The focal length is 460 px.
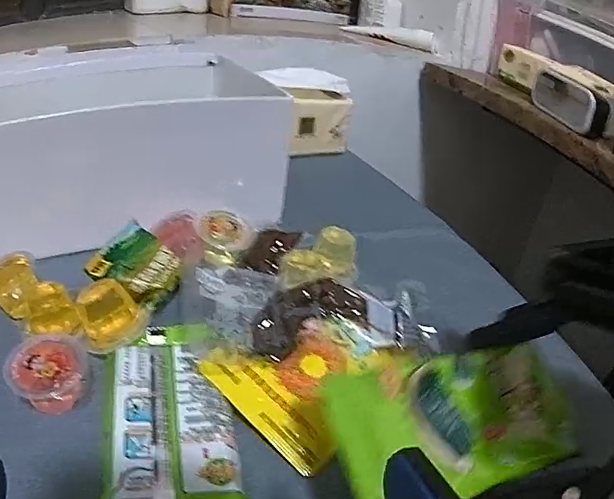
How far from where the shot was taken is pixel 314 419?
0.23 m

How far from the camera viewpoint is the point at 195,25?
27.59 inches

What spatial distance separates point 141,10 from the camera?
820 mm

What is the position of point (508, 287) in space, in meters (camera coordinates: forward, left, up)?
(0.405, -0.192, -0.029)

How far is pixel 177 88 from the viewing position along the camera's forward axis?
489 millimetres

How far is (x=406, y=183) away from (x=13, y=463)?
34.25 inches

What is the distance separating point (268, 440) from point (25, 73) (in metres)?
0.43

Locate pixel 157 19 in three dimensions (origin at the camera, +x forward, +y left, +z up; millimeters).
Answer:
(740, 244, 429)

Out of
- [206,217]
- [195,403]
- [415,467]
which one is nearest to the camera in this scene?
[415,467]

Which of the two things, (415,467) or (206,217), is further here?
(206,217)

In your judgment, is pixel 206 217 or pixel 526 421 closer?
pixel 526 421

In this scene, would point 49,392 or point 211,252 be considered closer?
point 49,392

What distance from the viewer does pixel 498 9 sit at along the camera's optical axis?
79.0 cm

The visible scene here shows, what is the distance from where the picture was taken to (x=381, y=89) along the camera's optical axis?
774 mm

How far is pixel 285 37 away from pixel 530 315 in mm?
564

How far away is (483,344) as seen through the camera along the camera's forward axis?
0.22m

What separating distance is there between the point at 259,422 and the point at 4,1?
1080 millimetres

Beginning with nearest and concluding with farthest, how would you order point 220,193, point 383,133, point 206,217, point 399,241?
point 206,217 → point 220,193 → point 399,241 → point 383,133

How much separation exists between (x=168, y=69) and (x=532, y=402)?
46.6 cm

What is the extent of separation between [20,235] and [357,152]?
0.63m

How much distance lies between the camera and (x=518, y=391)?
0.675 ft

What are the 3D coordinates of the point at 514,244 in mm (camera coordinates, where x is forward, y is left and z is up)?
(1328, -647, 34)

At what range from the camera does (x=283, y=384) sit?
0.24m
